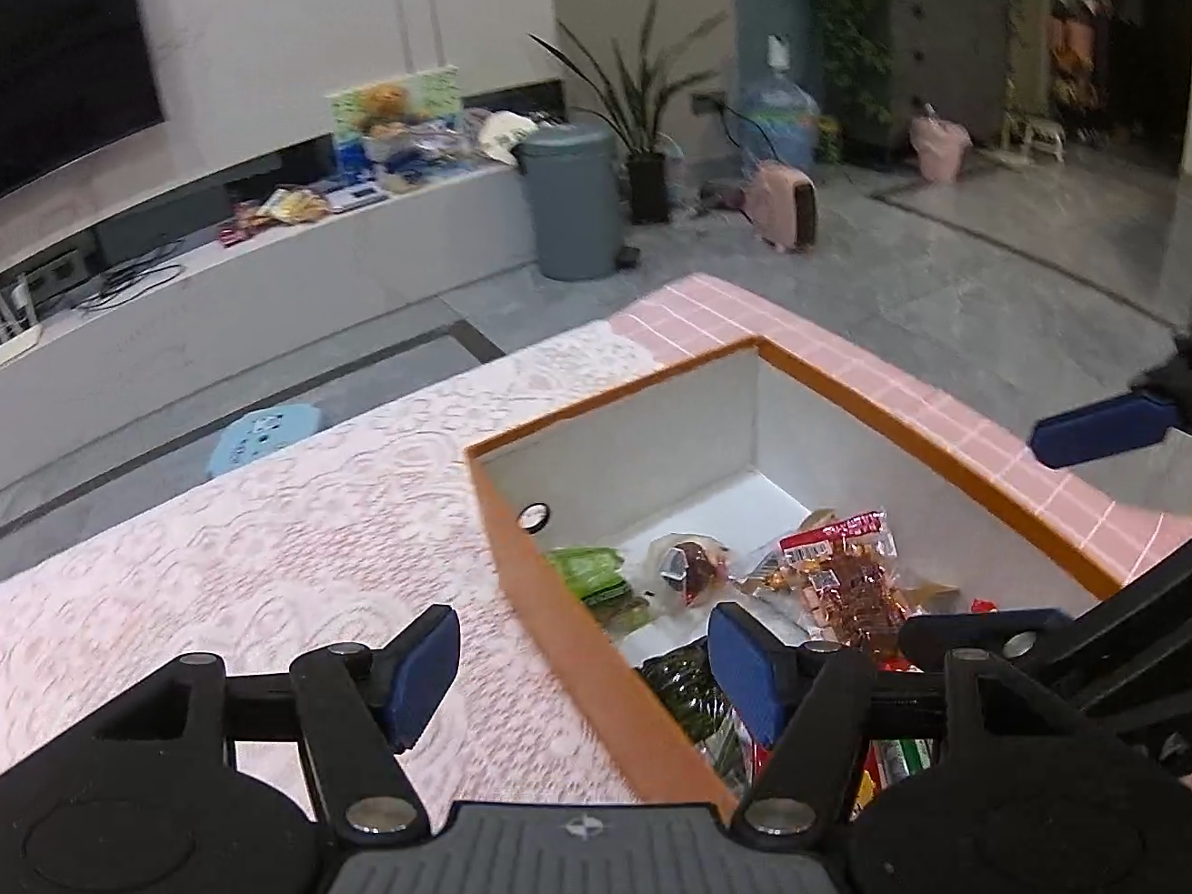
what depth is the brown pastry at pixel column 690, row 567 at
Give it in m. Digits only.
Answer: 0.388
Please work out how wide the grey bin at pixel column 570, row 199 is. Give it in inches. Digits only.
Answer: 9.4
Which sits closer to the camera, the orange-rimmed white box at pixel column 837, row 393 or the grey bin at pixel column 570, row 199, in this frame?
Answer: orange-rimmed white box
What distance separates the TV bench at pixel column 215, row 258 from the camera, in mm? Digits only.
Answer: 1473
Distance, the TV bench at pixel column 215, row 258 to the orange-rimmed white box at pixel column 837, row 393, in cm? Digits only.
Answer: 159.0
